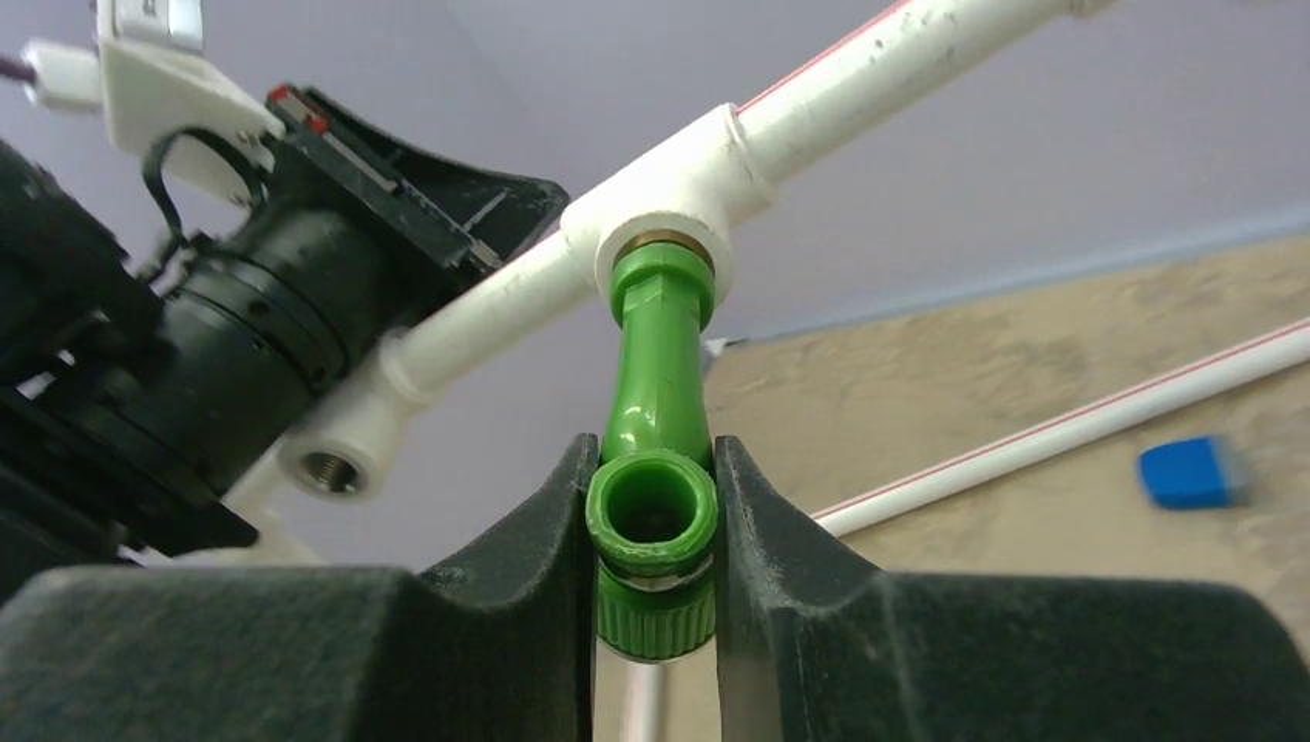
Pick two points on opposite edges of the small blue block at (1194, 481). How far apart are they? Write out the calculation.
Physical span ≈ 4.4 cm
Opposite edges: (1186, 440), (1200, 509)
Apparent span = √((1200 − 1186)² + (509 − 440)²) = 70 px
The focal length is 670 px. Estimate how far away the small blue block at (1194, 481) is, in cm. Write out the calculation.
Distance from the camera = focal length × physical span / apparent span = 670 × 4.4 / 70 = 42.1 cm
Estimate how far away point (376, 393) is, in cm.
24.2
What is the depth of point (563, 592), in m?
0.079
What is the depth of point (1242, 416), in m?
0.436
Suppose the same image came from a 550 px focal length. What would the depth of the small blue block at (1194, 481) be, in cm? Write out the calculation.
Distance from the camera = focal length × physical span / apparent span = 550 × 4.4 / 70 = 34.6 cm
